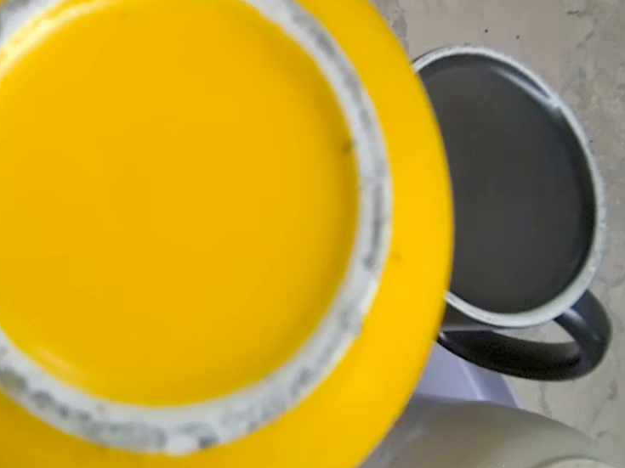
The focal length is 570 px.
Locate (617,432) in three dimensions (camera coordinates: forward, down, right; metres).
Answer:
(0.347, 0.089, 0.138)

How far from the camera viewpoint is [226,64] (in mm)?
60

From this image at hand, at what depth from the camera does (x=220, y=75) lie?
0.060m

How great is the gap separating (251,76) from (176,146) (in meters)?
0.011

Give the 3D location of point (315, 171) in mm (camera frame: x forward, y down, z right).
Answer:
(64, -6, 0)

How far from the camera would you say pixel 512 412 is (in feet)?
0.682

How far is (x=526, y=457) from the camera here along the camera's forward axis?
0.188 meters

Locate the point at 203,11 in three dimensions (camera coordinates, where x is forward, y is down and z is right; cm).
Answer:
(5.9, -2.2, -1.1)

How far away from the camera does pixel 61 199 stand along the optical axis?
0.054 metres

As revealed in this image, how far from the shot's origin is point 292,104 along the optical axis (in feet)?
0.206

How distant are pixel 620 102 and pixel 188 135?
38.7 centimetres

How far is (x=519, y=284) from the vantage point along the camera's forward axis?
0.625 feet

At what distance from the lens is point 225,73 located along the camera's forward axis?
0.198ft

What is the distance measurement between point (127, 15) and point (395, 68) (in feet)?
0.102

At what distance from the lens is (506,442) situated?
0.191m
